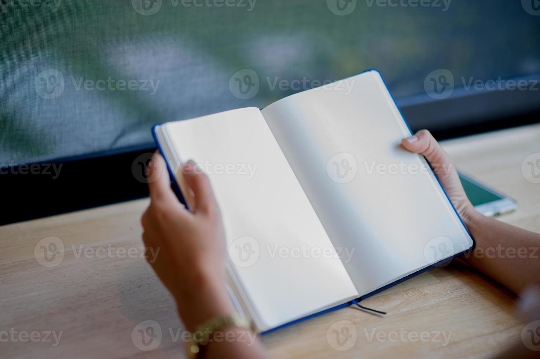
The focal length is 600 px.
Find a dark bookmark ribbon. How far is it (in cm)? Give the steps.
Position in the image: (367, 308)
Endpoints: (352, 302), (385, 314)
Size in pixels = sqrt((385 - 352)**2 + (314 - 302)**2) = 35 px
Real size ~ 3.2 cm
Distance = focal length * real size / size in pixels = 600 * 3.2 / 35 = 54.9 cm
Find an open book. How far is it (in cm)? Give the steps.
Position in the image: (318, 197)
Endpoints: (158, 145), (469, 247)
Size in pixels = sqrt((469 - 158)**2 + (247 - 145)**2) = 327 px
Real size ~ 30.1 cm
Distance = focal length * real size / size in pixels = 600 * 30.1 / 327 = 55.2 cm
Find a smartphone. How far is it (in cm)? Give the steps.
Position in the image: (486, 197)
Endpoints: (459, 178), (510, 211)
Size in pixels = sqrt((510 - 459)**2 + (211 - 178)**2) = 61 px
Real size ~ 7.3 cm
Distance = focal length * real size / size in pixels = 600 * 7.3 / 61 = 71.8 cm
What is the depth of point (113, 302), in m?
0.563
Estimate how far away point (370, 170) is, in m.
0.582
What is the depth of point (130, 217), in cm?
70.4
